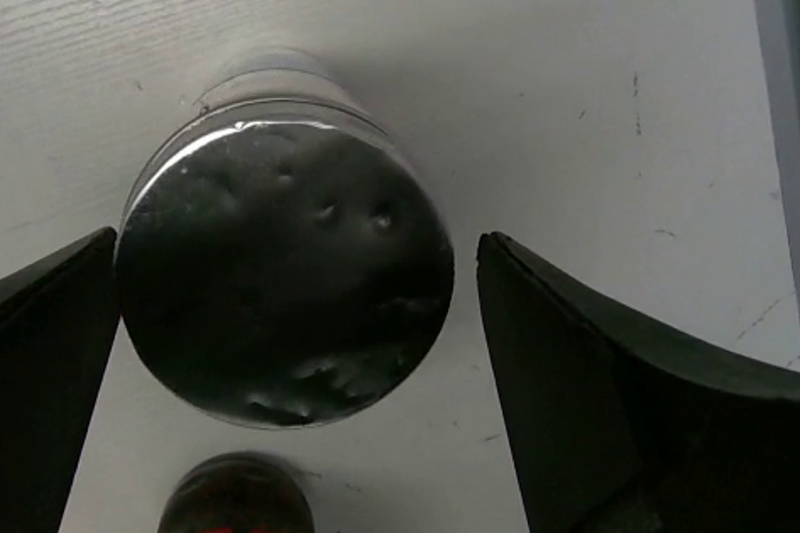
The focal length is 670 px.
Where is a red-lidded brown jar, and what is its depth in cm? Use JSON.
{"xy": [235, 513], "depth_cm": 25.4}
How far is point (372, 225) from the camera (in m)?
0.106
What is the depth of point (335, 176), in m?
0.104
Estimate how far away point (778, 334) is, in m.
0.294
